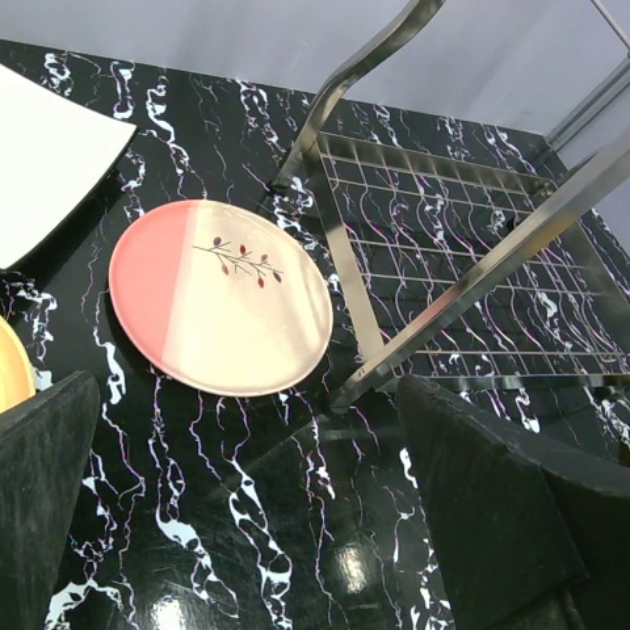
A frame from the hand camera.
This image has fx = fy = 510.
(1) To get the pink dotted plate near (219, 295) out of the picture by the longest sideways route, do I slide it right or left?
Solution: Right
(2) For a narrow frame that holds only half the photo, right or left, which half should go in so the part of the pink dotted plate near (219, 295) is included?
Solution: Left
